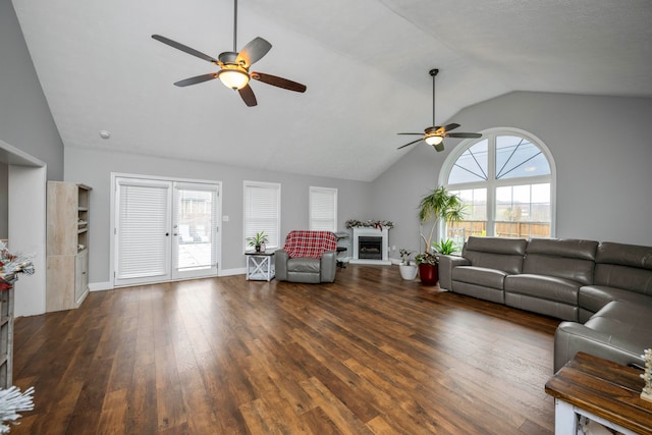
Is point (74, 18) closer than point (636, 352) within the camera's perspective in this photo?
No

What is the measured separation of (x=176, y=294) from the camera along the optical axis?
4.20m

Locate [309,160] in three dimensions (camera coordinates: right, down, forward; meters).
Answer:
(-0.39, -1.33, 6.12)

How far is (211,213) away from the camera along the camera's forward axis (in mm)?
5445

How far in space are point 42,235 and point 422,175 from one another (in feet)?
22.5

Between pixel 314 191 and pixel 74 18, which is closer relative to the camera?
pixel 74 18

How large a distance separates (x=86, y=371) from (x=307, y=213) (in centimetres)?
503

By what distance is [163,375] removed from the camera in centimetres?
212

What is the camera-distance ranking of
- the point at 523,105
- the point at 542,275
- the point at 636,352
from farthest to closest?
the point at 523,105
the point at 542,275
the point at 636,352

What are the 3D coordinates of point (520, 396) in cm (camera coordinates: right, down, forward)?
(140, 130, 189)

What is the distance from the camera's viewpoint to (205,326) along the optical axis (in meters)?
3.03

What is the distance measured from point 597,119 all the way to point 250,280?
6.43 m

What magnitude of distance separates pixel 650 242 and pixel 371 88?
4.58 metres

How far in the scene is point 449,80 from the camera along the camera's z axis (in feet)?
14.6

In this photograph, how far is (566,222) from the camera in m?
4.37

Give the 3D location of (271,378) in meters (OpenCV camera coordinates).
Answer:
(-0.43, 1.28, 2.09)

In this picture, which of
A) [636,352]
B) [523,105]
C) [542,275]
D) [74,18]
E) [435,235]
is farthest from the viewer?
[435,235]

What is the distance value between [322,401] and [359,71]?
13.7 feet

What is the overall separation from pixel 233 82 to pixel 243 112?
6.84ft

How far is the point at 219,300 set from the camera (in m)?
3.97

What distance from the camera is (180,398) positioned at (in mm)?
1852

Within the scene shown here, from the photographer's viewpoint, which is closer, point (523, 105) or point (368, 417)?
point (368, 417)

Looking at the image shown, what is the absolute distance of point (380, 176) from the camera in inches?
299
